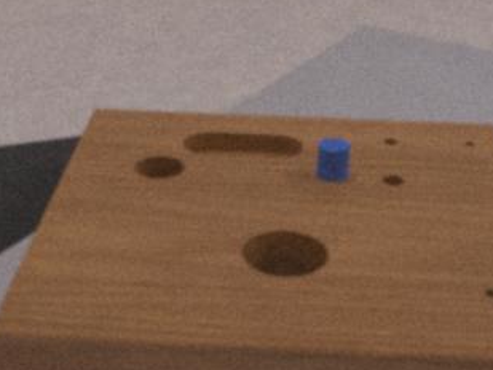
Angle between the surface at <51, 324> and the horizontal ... 0°
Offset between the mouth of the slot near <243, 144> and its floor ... 0.9 centimeters
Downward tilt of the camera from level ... 28°
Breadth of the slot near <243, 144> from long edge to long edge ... 2.4 centimeters
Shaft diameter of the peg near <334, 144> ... 1.3 centimeters
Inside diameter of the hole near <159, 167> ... 2.1 centimeters
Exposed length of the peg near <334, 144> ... 1.4 centimeters
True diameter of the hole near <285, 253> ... 3.1 centimeters
